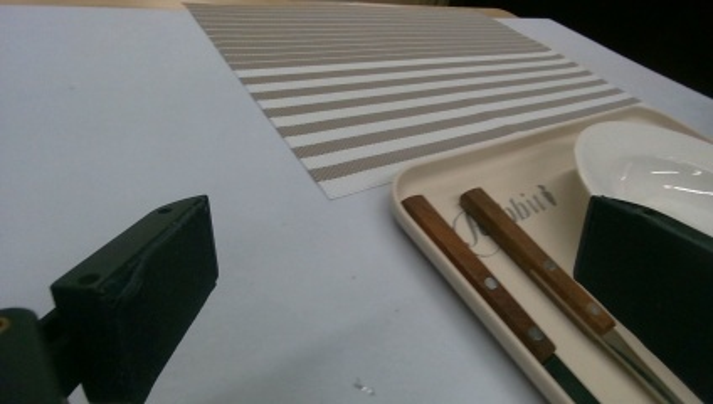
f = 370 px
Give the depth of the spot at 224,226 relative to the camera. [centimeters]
About 17.9 centimeters.
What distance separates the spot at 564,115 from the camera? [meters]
0.366 meters or so.
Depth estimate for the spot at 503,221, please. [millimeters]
Looks like 206 millimeters.
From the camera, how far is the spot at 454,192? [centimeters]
The spot at 454,192 sits about 23.1 centimeters away.
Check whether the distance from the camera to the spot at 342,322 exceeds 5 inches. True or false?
True.
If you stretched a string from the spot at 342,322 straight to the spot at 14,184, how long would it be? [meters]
Best guess: 0.166 meters.
